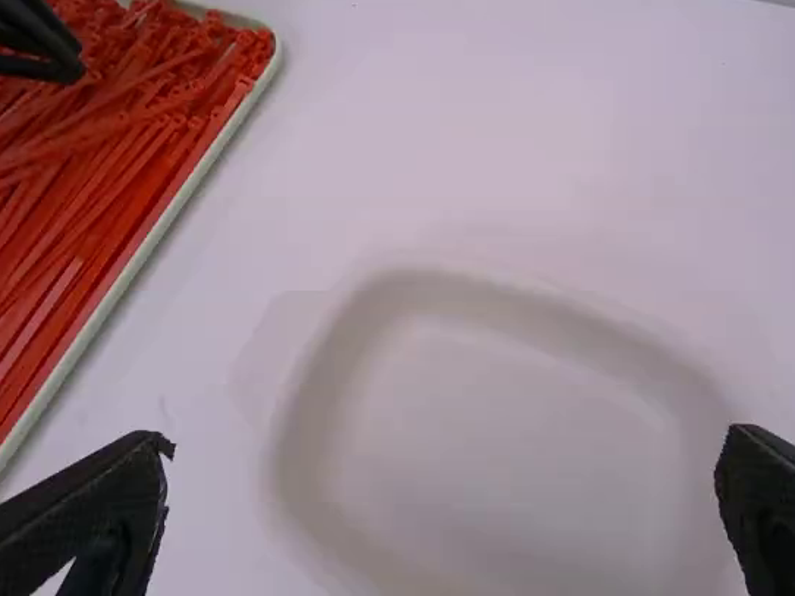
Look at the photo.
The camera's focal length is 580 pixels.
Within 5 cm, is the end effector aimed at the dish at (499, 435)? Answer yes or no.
no

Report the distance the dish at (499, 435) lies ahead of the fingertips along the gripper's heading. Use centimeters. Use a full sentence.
Moving straight along its axis, the tool tip reaches the level of the dish at (499, 435) after 13.3 cm.

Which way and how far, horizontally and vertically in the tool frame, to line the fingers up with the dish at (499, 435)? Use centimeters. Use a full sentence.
Aligning the claw with the dish at (499, 435) in gripper coordinates takes 2.5 cm to the right and 12.1 cm down.

